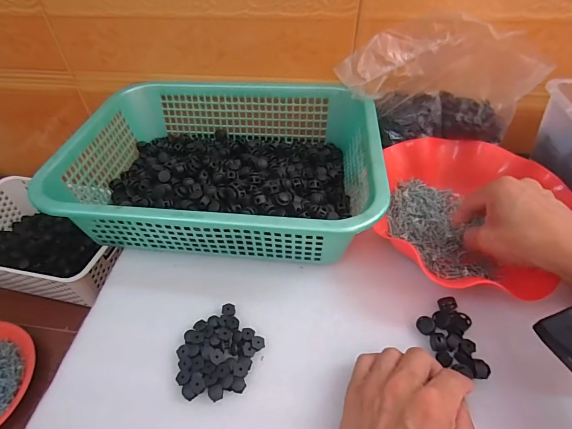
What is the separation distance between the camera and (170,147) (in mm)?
542

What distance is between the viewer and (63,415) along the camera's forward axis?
30.6cm

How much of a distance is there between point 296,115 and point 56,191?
13.78 inches

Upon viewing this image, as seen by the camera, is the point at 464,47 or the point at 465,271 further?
the point at 464,47

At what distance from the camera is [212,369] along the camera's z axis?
32.6cm

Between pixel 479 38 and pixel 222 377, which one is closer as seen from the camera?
pixel 222 377

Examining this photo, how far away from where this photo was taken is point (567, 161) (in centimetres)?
41.8

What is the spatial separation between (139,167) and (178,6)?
0.769 ft

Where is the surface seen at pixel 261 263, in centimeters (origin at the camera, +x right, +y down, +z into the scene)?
(-2.9, 5.7, 40.4)

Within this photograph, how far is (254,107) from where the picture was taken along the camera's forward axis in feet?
1.814

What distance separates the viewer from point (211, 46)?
515 mm

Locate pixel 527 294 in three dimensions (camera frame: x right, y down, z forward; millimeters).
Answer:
(238, 79, 363)

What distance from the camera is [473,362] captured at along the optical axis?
0.332 metres

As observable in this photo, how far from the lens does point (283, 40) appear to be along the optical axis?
0.499 m

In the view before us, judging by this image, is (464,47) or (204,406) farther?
(464,47)

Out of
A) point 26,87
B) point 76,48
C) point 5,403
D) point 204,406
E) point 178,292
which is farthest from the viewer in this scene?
point 26,87

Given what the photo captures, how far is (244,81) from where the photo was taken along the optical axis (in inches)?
21.56

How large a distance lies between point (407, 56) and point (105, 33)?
448mm

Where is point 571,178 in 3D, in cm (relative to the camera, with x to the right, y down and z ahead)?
(31.9, -4.0, 41.5)

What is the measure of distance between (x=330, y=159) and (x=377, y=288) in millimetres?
220

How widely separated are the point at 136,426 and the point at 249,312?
0.143 m

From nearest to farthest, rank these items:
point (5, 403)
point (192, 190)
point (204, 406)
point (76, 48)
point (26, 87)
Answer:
point (204, 406), point (192, 190), point (5, 403), point (76, 48), point (26, 87)
